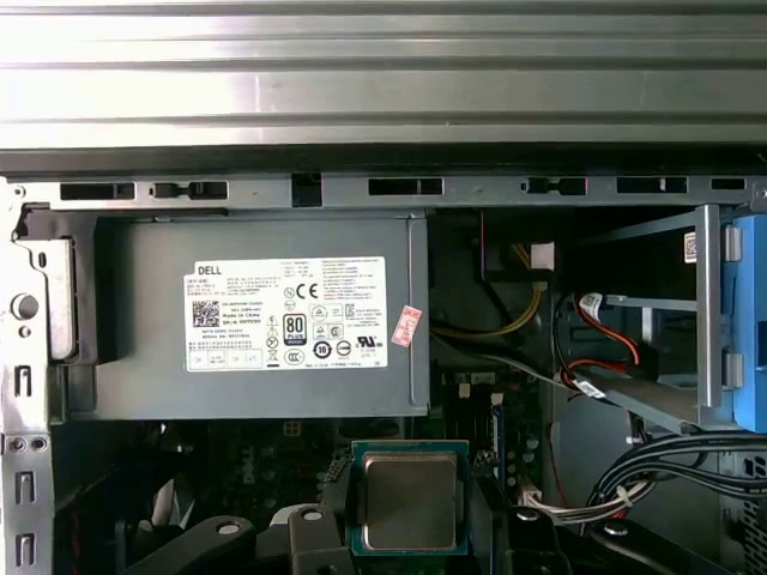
The width of the power supply seen at (264,312) is 8cm.
Measured from the camera, the farther of the cpu seen at (409,500) and the power supply seen at (264,312) is the power supply.
Lengthwise, the power supply seen at (264,312) comes in at around 12cm.
